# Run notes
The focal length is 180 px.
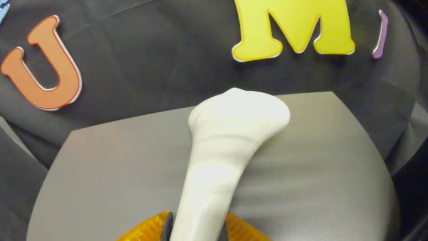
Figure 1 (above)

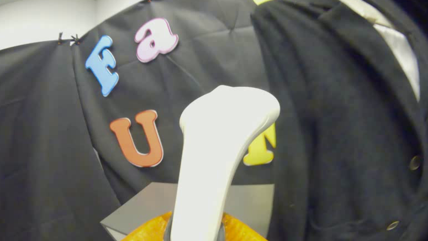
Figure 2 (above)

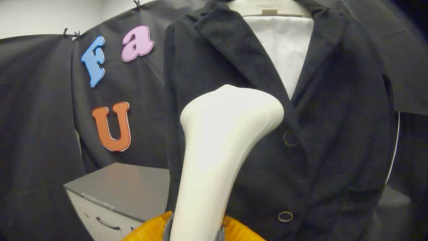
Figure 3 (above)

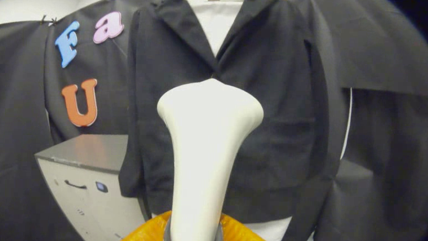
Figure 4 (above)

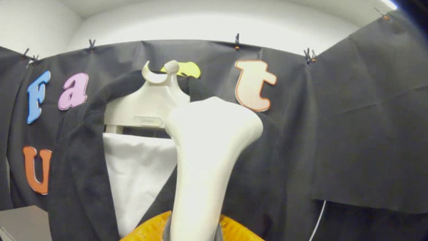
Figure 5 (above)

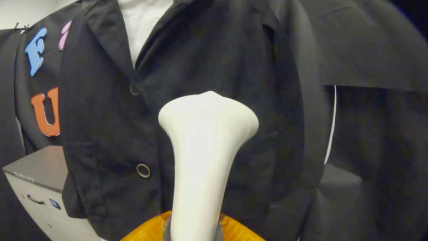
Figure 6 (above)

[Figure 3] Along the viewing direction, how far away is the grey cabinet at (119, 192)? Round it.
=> Roughly 43 centimetres
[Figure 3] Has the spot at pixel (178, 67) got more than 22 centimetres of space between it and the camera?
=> Yes
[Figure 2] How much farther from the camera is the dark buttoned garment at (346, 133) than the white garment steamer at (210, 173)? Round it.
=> Roughly 4 centimetres
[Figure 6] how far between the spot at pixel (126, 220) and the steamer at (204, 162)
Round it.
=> Roughly 22 centimetres
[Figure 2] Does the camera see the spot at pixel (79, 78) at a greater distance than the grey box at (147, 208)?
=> Yes
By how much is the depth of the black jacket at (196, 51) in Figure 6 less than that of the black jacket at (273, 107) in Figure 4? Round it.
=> 9 centimetres
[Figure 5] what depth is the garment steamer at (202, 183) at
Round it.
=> Roughly 11 centimetres
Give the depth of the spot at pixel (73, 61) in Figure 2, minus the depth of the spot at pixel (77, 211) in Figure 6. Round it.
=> 53 centimetres
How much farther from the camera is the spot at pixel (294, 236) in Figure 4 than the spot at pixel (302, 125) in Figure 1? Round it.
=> 59 centimetres
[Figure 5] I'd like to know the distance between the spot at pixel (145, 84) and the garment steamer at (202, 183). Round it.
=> Roughly 22 centimetres
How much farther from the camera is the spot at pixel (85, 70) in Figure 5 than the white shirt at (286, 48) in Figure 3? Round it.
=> 49 centimetres
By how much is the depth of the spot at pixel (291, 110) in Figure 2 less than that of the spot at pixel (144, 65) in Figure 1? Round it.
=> 15 centimetres
